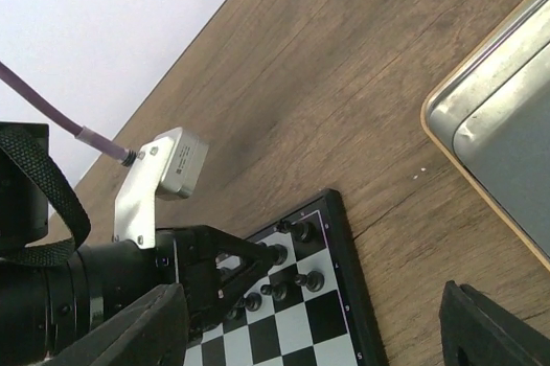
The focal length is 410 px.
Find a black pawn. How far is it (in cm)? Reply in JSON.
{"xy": [314, 279], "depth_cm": 30.6}
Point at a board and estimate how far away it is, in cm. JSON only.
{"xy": [304, 355], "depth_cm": 29.8}
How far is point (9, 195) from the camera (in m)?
0.18
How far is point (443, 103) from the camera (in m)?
0.25
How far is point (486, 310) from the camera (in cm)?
7.8
